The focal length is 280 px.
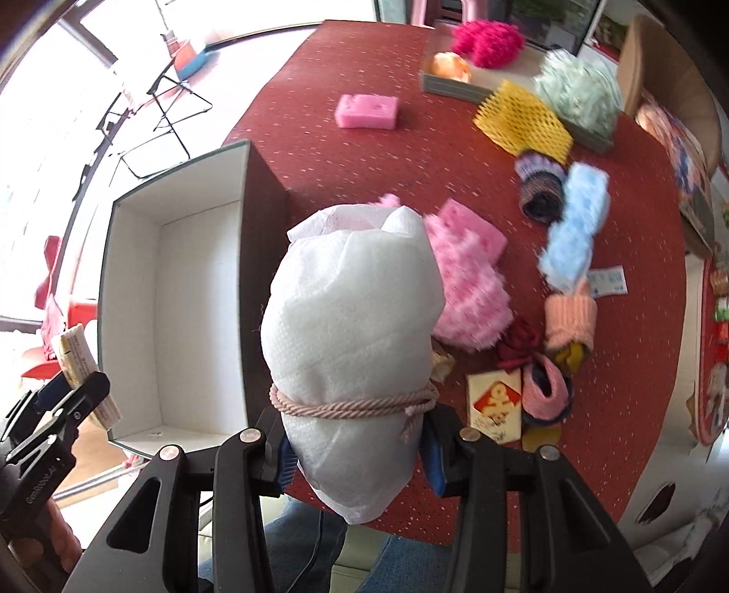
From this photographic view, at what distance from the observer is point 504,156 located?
262 mm

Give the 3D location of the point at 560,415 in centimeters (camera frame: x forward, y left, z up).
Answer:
(19.2, -18.4, -9.4)

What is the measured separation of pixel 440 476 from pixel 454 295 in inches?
5.68

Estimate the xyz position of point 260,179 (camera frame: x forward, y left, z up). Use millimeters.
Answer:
(222, 87, 119)

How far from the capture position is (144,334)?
278mm

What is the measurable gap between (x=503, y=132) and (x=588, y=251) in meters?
0.163

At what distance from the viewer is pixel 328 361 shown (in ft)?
0.242

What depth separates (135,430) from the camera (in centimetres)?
23.4

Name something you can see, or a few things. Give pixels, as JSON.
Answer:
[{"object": "yellow mesh sleeve", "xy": [524, 119]}, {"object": "twisted pink cord", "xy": [356, 404]}, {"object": "speckled red bench", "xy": [615, 365]}]

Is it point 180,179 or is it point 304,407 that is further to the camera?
point 180,179

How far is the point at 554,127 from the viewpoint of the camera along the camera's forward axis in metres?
0.224

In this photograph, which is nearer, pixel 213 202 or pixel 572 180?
pixel 572 180

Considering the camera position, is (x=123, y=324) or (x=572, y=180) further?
(x=123, y=324)

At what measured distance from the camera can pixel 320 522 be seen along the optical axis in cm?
36.7

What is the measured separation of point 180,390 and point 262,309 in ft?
0.607

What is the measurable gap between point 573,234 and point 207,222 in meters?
0.408

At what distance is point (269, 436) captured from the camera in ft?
0.262

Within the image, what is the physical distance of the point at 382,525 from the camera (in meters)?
0.240
